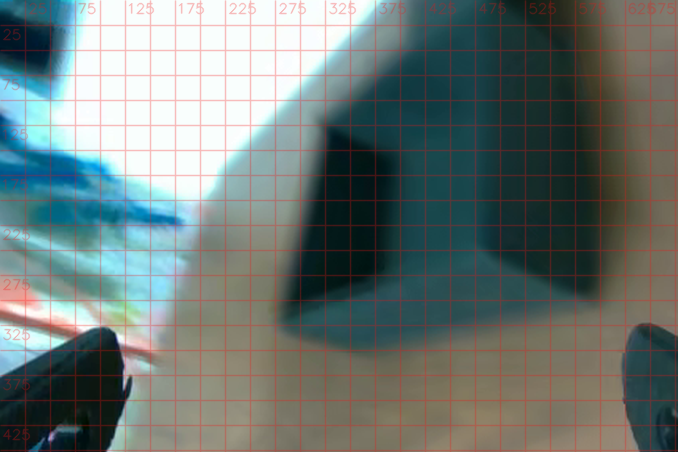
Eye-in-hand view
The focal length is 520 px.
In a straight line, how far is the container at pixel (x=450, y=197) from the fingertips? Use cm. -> roughly 27.6 cm
